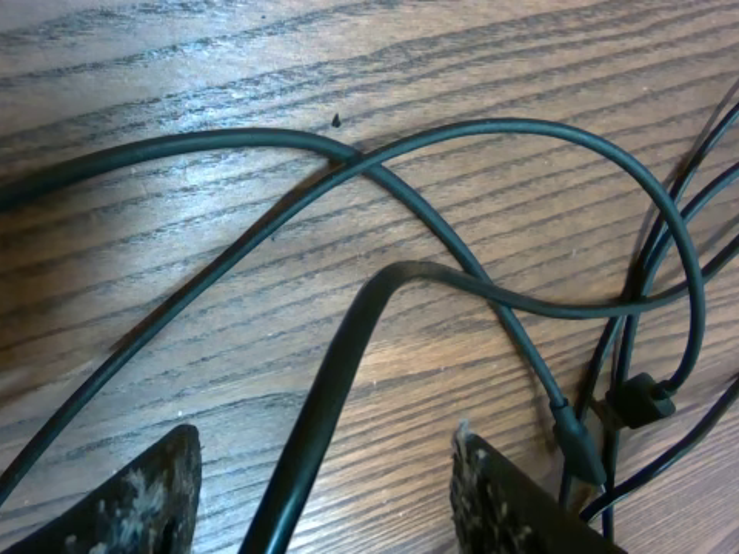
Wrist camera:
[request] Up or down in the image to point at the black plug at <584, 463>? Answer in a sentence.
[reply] For pointing at the black plug at <584, 463>, the required shift in the wrist image is down.
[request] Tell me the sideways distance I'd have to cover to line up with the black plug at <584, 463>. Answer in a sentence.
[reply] Seen from the wrist camera, the black plug at <584, 463> is offset from the fingertips by 9 centimetres to the right.
